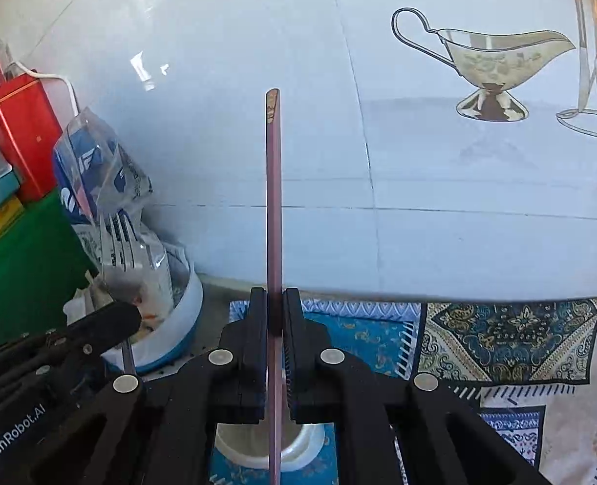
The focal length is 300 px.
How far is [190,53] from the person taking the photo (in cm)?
20.4

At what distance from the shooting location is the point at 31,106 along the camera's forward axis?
27.2cm

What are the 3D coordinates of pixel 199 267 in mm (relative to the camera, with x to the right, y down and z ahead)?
(-146, 39, 429)

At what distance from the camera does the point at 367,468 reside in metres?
0.04

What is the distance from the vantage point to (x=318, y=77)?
0.19m

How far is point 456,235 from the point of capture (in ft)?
0.79

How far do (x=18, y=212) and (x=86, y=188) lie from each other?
0.939ft

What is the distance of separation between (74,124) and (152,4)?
0.14 m

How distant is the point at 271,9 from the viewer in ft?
0.54

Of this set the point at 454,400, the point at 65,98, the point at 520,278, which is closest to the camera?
the point at 454,400

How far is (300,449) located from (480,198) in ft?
0.78

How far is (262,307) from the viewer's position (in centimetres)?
10.4

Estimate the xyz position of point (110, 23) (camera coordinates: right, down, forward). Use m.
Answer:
(-0.180, -0.215, 0.193)

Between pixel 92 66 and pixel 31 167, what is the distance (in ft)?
0.61

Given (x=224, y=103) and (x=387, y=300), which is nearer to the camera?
(x=224, y=103)

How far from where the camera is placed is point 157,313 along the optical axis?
0.30m
